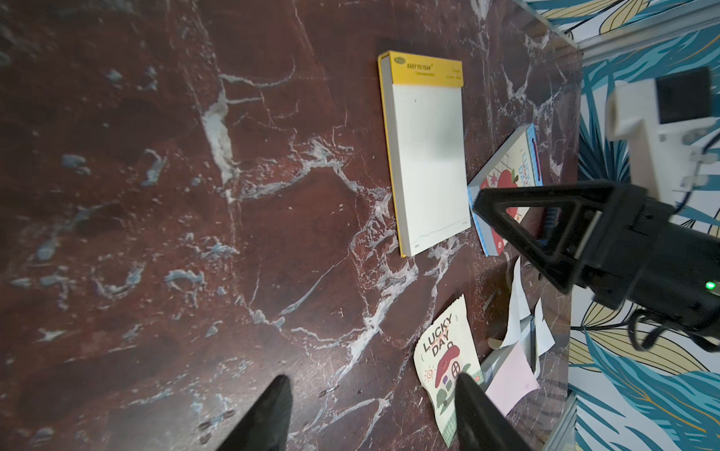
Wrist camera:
Input: So how far is the spot at (x=357, y=215) from the spot at (x=680, y=229) (cm)?
Output: About 21.1 centimeters, straight-line.
Input: For this image, is the camera closer to the spot at (x=485, y=50) or not, when compared with the spot at (x=392, y=244)?
Output: No.
Input: Tell me how far into the scene the spot at (x=680, y=229) sits, measured from the camera. Give it in cm.
Output: The spot at (x=680, y=229) sits about 16.5 centimeters away.
Input: Say which is more distant from the camera: the spot at (x=434, y=103) or the spot at (x=550, y=362).
Output: I'd go with the spot at (x=550, y=362).
Input: the spot at (x=509, y=314) vs the spot at (x=357, y=215), which is further away
Output: The farther one is the spot at (x=509, y=314).
Input: distance from the spot at (x=485, y=50) to the spot at (x=550, y=362) (cm)?
Output: About 53.6 centimeters, straight-line.
Input: Measure how far the spot at (x=509, y=314) and the spot at (x=392, y=244) are from each other. Give it in cm.
Output: Estimated: 22.9 centimeters.
